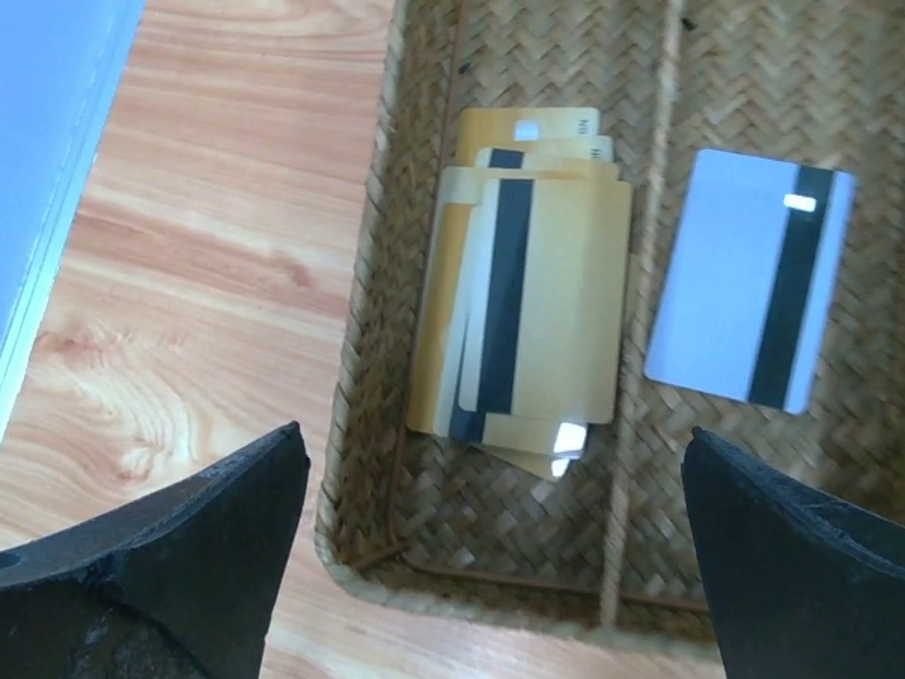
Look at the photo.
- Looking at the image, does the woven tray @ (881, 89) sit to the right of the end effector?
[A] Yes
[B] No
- A
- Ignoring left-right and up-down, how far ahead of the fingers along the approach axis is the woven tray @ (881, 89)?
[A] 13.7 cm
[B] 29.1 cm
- A
